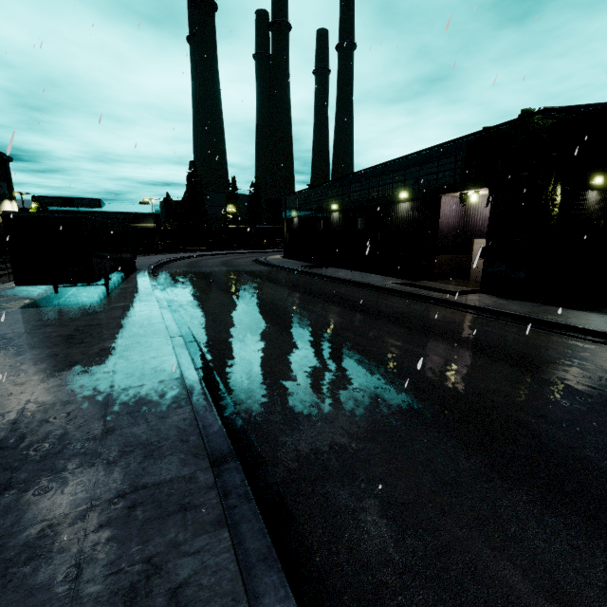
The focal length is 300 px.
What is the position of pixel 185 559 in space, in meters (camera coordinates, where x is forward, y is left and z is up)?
(2.72, 1.06, -2.29)

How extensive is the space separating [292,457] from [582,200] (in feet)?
60.7

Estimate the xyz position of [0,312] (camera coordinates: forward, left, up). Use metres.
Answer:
(13.42, 13.40, -0.40)

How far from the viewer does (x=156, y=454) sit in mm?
4020

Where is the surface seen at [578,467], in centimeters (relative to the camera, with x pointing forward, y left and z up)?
(418, -378, -225)

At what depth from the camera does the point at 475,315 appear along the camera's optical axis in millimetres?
12266

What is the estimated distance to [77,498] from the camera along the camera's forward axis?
335 cm

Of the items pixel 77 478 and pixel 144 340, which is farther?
pixel 144 340

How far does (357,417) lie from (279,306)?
8832mm

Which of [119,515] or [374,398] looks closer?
[119,515]

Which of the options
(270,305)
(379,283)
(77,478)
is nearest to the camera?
(77,478)

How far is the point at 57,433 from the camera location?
14.6ft

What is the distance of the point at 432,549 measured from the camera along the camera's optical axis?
307 centimetres

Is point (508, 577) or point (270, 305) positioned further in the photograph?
point (270, 305)

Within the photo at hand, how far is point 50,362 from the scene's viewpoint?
694 cm

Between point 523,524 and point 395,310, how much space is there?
32.9 feet

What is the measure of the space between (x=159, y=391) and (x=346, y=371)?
3984mm

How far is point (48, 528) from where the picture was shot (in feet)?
9.85

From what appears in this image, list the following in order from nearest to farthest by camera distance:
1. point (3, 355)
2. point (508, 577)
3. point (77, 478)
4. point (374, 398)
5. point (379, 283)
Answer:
point (508, 577)
point (77, 478)
point (374, 398)
point (3, 355)
point (379, 283)

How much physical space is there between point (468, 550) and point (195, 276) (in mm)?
23815

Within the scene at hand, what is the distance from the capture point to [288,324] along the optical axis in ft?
35.8

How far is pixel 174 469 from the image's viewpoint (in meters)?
3.78

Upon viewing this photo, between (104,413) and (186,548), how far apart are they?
10.2 feet
